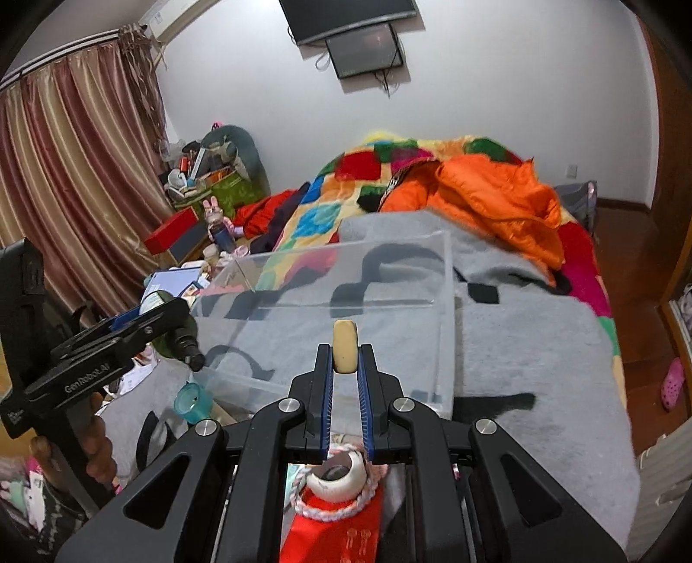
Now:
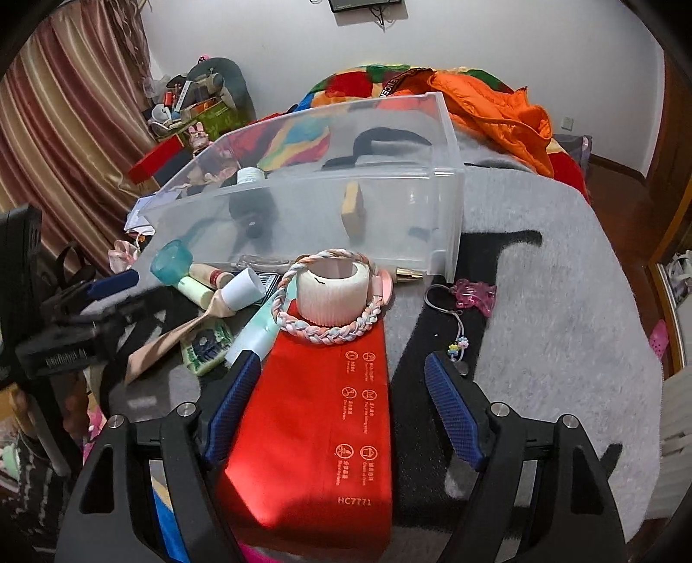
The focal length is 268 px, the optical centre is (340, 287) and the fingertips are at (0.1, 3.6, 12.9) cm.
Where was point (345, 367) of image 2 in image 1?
[346, 543]
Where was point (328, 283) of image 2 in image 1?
[329, 486]
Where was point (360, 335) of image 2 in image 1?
[360, 510]
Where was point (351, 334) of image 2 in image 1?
[354, 511]
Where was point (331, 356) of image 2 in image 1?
[337, 532]
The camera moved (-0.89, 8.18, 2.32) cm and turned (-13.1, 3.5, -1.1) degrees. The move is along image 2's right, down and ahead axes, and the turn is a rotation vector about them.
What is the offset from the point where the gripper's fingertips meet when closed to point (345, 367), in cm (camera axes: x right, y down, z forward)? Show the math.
Match in image 1: (346, 543)
Lens distortion: too large to triangulate
Depth by eye ≈ 11.5 cm
Right of the camera ≈ 0.2 cm
Down from the camera ≈ 3.6 cm
Offset = (right, down, depth) − fingertips = (0.2, 3.6, 11.5) − (0.1, 3.6, 12.9) = (0.1, 0.0, -1.4) cm
If I closed now, would that point be between the fingertips? yes
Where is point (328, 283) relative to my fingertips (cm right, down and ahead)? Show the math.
Match in image 1: (329, 486)
Lens distortion: too large to triangulate
Depth by eye ≈ 12.8 cm
Right of the camera = (x − centre x) × depth ÷ focal length = (328 − 340) × 12.8 ÷ 268 = -0.6 cm
Down from the camera = (y − centre y) × depth ÷ focal length = (283 − 287) × 12.8 ÷ 268 = -0.2 cm
Offset = (right, down, depth) − fingertips = (-0.6, -0.2, 12.8) − (0.1, 3.6, 12.9) = (-0.7, -3.8, -0.1) cm
If I closed now, would that point be between the fingertips? no
